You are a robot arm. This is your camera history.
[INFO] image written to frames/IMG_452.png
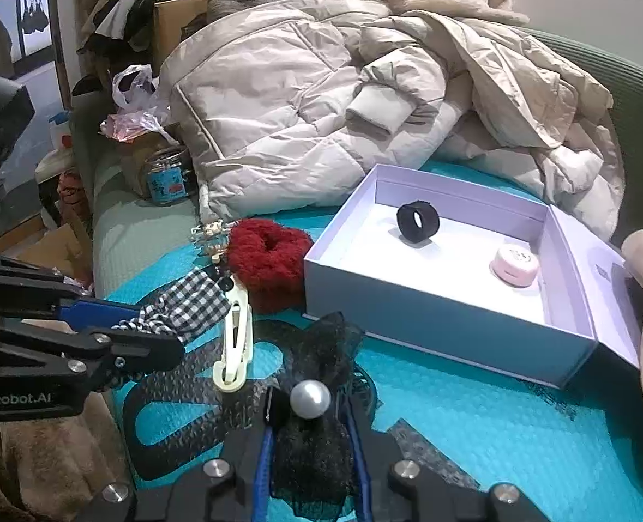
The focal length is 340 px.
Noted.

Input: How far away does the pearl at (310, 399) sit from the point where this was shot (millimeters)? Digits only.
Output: 88
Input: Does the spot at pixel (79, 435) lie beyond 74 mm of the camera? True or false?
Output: True.
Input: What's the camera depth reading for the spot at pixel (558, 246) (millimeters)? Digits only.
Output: 286
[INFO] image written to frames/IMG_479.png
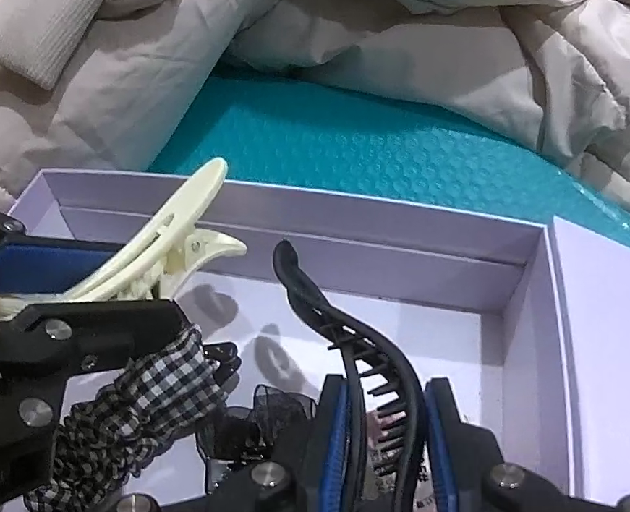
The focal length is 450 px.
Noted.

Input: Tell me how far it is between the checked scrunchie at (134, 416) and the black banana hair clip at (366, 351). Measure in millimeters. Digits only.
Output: 81
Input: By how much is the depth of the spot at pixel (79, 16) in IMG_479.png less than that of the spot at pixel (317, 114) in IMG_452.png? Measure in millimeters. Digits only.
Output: 283
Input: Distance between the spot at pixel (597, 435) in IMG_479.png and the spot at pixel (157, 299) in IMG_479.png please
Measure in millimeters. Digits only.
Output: 139
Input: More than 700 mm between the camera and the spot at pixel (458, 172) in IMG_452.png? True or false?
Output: False.
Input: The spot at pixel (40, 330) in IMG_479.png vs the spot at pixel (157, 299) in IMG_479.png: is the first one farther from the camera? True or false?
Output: False.
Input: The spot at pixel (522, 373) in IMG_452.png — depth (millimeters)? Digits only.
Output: 215
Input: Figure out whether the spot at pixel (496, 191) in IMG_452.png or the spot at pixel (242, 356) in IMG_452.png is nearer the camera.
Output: spot at pixel (242, 356) in IMG_452.png
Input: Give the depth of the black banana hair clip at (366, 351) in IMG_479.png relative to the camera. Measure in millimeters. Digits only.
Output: 123
